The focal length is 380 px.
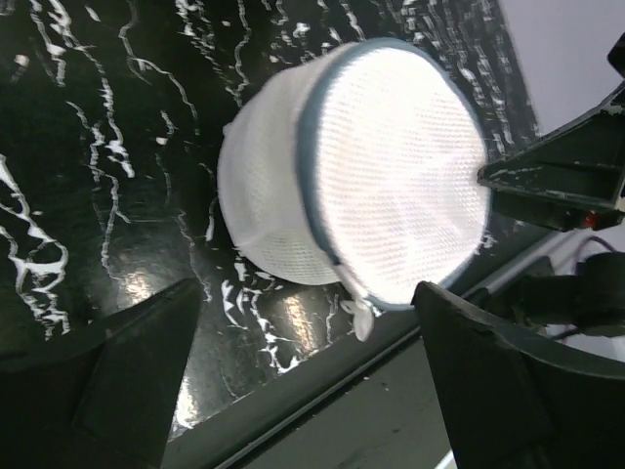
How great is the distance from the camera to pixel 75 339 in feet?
0.28

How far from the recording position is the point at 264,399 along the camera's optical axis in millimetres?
289

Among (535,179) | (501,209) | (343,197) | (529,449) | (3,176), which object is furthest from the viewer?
(501,209)

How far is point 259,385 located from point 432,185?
0.19 m

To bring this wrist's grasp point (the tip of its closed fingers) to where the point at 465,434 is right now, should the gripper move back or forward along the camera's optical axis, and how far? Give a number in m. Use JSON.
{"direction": "back", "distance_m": 0.051}

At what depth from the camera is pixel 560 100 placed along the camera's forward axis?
65.8cm

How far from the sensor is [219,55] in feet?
1.02

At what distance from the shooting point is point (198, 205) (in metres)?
0.28

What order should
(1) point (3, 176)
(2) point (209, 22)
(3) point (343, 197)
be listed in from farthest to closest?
(2) point (209, 22), (1) point (3, 176), (3) point (343, 197)

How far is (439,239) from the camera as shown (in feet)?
0.78

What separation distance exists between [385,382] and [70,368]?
0.33 meters

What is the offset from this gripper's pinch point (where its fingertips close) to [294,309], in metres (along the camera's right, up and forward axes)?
(-0.014, -0.039, 0.165)

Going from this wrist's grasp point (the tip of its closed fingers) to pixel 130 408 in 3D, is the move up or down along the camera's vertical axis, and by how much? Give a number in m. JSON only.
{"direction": "down", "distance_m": 0.022}

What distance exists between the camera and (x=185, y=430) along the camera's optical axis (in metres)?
0.25

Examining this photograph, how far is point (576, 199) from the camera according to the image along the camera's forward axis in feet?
0.77

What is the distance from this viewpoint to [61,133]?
0.24 m

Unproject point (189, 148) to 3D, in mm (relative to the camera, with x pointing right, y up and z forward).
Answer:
(-93, 68, 285)

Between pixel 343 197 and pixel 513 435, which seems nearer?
pixel 513 435

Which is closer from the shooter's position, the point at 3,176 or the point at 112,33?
the point at 3,176

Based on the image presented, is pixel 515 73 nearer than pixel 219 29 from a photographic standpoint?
No

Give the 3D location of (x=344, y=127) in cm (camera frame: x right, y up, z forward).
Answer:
(1.5, 5.5, 19.0)

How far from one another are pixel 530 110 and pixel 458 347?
0.67 meters

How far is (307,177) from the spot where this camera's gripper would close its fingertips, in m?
0.06

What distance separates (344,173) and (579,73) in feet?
2.16

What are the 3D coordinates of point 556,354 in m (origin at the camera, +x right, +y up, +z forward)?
(0.050, -0.024, 0.078)

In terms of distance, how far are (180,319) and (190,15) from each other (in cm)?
27.8
